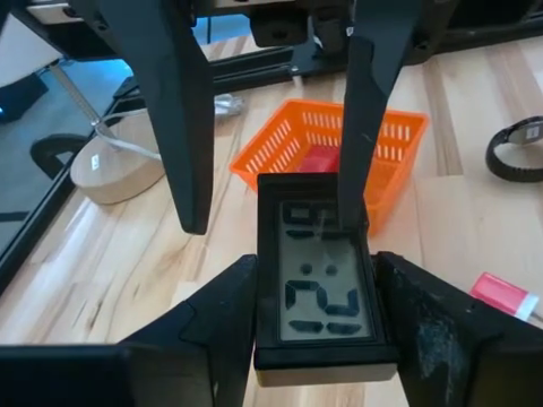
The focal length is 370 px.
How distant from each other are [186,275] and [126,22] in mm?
281

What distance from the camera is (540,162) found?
309 mm

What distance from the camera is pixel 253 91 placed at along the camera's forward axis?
1.784 ft

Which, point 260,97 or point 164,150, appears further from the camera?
point 260,97

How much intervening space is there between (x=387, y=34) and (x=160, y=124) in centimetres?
6.7

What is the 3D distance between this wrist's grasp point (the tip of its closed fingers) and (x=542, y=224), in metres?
0.255

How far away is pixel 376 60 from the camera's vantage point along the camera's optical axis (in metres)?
0.096

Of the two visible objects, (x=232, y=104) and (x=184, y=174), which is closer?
(x=184, y=174)

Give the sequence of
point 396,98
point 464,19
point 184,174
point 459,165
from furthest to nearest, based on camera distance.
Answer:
point 396,98 → point 459,165 → point 464,19 → point 184,174

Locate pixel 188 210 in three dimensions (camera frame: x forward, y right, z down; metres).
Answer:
(0.105, -0.023, 0.002)

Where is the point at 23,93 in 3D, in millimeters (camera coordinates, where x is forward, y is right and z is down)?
(3256, -2153, -958)

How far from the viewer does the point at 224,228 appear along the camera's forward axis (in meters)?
0.378

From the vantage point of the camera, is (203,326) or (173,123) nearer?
(203,326)

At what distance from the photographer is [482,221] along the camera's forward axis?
0.955 feet

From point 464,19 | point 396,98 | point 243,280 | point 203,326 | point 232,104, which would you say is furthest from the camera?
point 232,104

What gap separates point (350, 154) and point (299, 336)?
0.159 ft

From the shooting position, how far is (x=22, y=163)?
264.0 centimetres

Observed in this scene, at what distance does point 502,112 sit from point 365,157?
34.7 cm

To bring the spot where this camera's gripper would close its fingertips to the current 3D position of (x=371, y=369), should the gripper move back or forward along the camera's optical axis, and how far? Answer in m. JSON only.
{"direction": "back", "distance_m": 0.026}

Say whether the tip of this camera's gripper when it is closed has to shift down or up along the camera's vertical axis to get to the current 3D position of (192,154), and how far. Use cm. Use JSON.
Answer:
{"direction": "up", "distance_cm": 3.4}

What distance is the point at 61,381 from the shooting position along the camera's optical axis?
3.6 centimetres

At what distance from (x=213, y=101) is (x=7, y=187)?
2.913 meters

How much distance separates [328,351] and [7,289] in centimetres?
46.6

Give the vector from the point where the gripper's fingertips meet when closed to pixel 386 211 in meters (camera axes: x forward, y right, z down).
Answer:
(0.195, 0.081, -0.013)

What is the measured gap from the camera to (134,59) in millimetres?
106

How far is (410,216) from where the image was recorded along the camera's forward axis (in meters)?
0.316

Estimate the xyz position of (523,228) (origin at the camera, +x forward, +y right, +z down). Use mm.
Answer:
(276, 197, 20)
